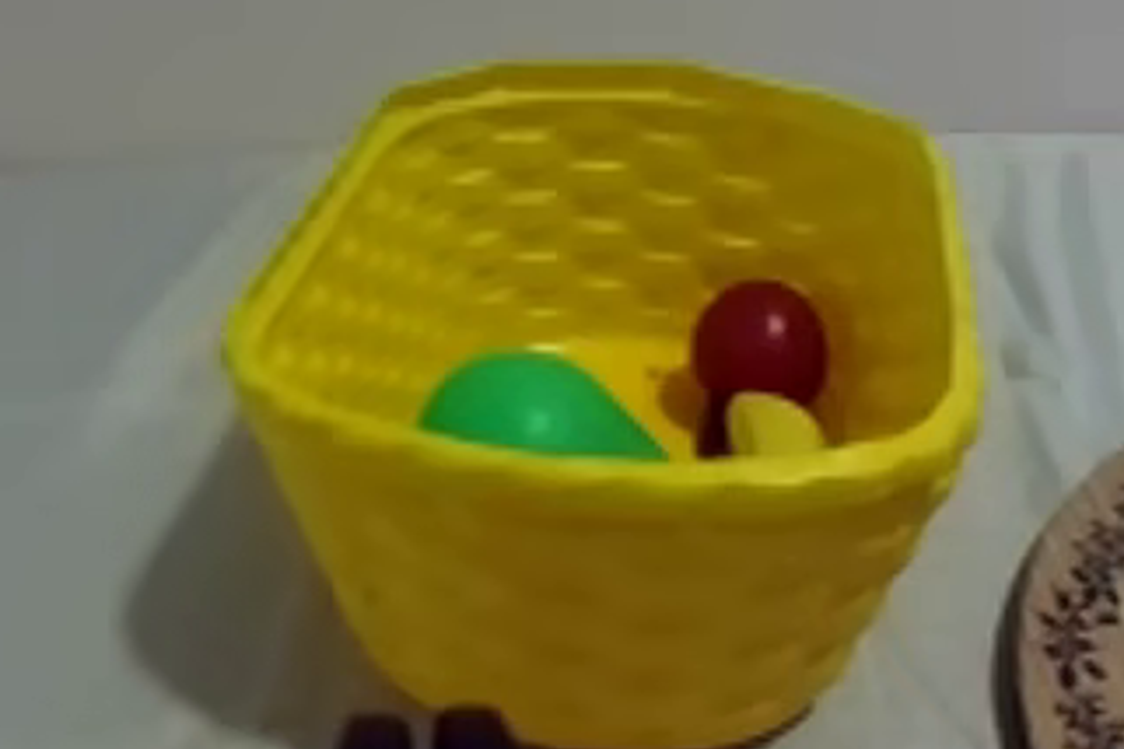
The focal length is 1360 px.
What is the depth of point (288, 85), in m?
0.689
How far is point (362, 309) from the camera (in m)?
0.420
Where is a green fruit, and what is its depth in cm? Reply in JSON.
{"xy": [533, 411], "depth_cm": 37.7}
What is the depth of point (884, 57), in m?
0.638
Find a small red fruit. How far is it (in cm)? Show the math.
Position in the image: (758, 337)
Edges: (695, 343), (824, 343)
Size in pixels = 824 - 695 = 129 px
Real size ≈ 4.5 cm
Distance from the camera = focal length · real size / size in pixels = 1360 · 4.5 / 129 = 47.4 cm
